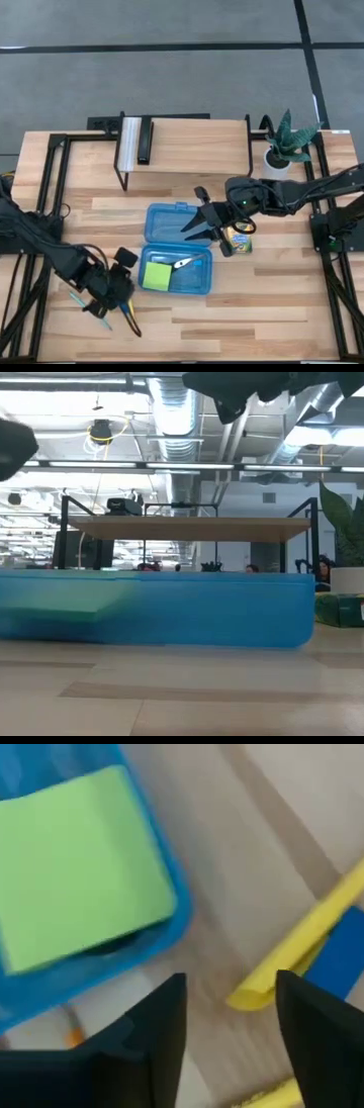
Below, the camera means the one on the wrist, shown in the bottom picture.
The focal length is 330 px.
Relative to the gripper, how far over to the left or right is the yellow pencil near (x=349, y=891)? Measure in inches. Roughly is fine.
Best guess: 2 in right.

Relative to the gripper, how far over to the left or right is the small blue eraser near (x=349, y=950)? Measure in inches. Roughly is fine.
Best guess: 2 in right.

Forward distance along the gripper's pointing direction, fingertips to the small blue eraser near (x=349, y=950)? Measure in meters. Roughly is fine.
I'd say 0.03 m.

